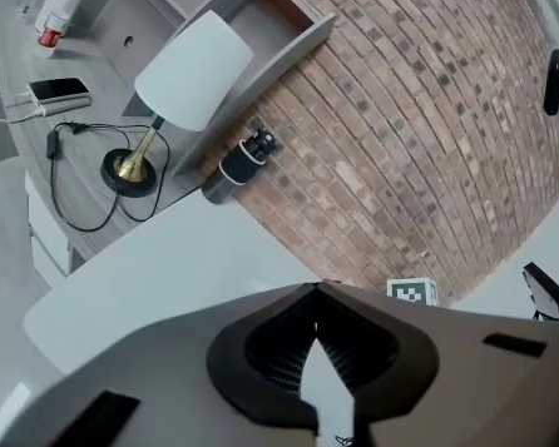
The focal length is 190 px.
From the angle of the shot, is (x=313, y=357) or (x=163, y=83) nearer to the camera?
(x=163, y=83)

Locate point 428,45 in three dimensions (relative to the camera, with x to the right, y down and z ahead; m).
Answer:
(0.451, -0.554, 0.317)

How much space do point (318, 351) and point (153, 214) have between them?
0.544m

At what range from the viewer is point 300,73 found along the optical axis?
1.462 feet

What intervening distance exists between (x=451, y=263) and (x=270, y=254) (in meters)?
0.819

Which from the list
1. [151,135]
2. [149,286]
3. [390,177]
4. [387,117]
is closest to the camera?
[149,286]

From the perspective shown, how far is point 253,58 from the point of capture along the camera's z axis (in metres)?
0.429

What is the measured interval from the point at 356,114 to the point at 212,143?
453mm

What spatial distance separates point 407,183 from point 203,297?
66.9 centimetres

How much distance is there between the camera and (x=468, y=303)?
2.383 ft

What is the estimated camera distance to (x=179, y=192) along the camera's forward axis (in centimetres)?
50.7

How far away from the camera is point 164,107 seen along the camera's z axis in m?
0.248

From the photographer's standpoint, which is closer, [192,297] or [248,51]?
[248,51]

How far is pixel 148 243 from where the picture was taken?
341 mm

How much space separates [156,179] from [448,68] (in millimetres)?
941

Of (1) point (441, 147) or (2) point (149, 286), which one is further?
(1) point (441, 147)

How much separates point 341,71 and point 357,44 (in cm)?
10.6

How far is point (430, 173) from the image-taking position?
0.509 m

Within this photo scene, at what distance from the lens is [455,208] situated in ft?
1.800

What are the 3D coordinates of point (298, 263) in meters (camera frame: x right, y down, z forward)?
(0.071, 0.154, 0.722)

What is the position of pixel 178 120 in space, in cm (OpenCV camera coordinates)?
(-17.2, -16.1, 27.3)

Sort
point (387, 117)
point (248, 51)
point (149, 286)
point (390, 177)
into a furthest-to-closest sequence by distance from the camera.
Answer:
point (390, 177) > point (387, 117) > point (149, 286) > point (248, 51)

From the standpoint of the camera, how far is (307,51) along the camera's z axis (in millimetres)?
400
